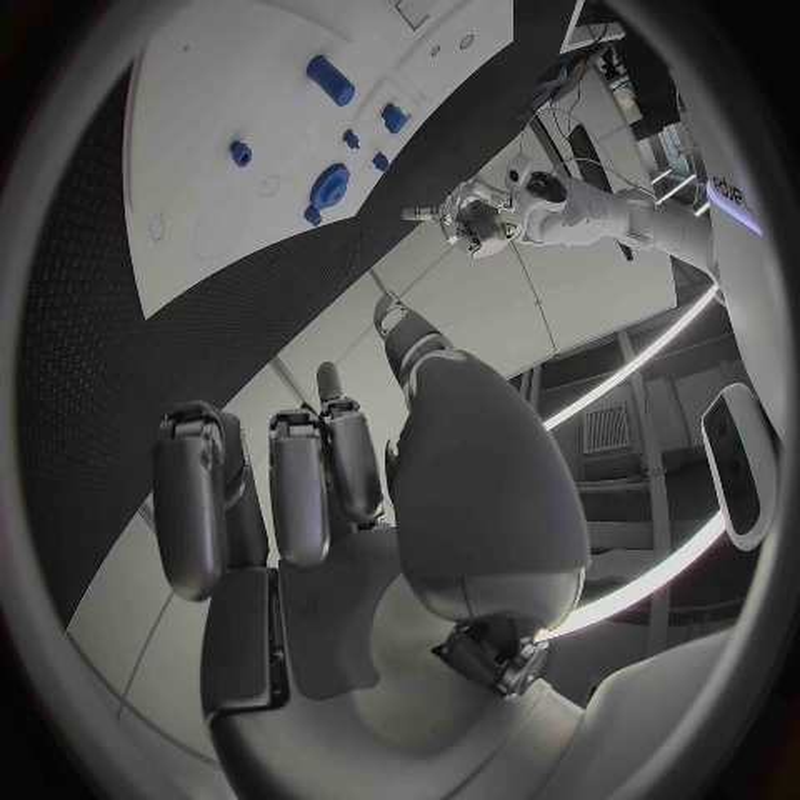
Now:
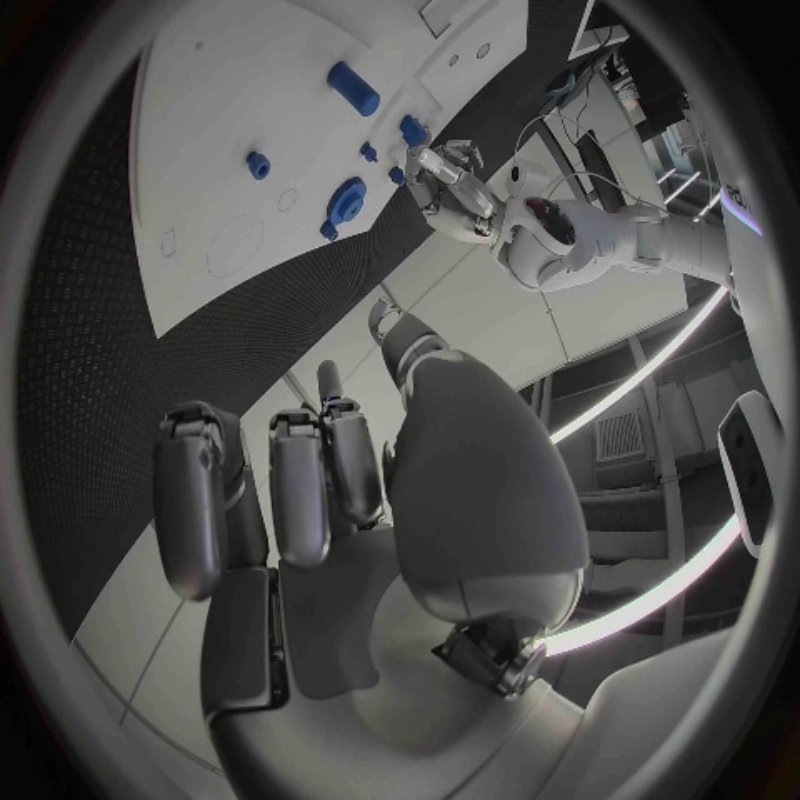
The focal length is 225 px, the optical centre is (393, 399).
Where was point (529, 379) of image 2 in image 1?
[517, 369]
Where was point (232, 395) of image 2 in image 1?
[219, 380]
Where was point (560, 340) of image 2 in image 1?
[549, 333]
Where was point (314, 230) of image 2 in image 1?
[297, 215]
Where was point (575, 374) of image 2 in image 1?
[564, 366]
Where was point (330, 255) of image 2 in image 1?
[316, 240]
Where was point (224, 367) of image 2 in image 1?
[210, 350]
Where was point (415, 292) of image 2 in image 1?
[405, 280]
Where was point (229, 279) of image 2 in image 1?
[214, 262]
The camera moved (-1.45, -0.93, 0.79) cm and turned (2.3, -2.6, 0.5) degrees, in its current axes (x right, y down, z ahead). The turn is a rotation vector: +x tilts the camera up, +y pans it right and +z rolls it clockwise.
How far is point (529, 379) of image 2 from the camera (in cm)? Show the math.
Same point in image 1: (517, 369)
Lens distortion: too large to triangulate
Depth ≈ 148.4 cm
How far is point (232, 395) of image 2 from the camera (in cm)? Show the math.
Same point in image 1: (219, 380)
Lens distortion: too large to triangulate
Depth ≈ 46.8 cm
